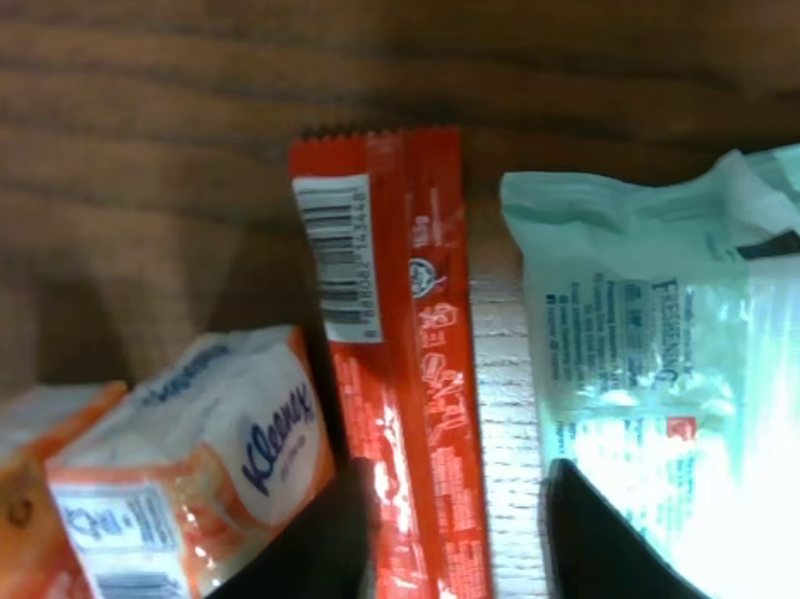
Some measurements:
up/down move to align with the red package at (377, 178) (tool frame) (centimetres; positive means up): 4.5
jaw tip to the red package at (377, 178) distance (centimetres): 5.7
